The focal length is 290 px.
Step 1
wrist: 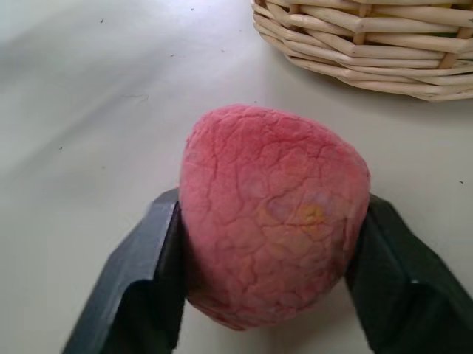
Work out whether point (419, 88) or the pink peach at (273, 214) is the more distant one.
point (419, 88)

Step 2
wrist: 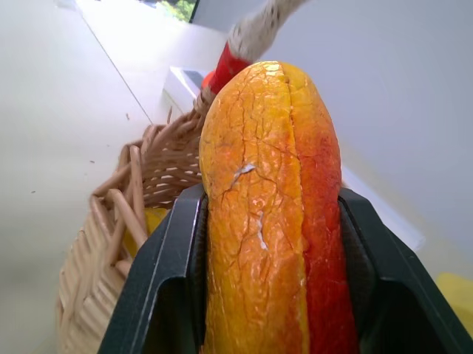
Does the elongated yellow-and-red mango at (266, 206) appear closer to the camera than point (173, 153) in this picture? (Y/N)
Y

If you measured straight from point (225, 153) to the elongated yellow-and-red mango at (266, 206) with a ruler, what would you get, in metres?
0.020

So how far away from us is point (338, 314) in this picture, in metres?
0.062

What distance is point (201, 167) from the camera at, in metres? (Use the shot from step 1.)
0.071

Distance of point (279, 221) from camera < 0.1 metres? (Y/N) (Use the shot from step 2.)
Y

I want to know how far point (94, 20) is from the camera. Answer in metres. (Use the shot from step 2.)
0.510

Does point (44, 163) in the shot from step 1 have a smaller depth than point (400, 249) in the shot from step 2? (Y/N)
N

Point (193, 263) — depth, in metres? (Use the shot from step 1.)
0.069

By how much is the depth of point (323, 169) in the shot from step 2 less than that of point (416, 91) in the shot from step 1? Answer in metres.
0.056

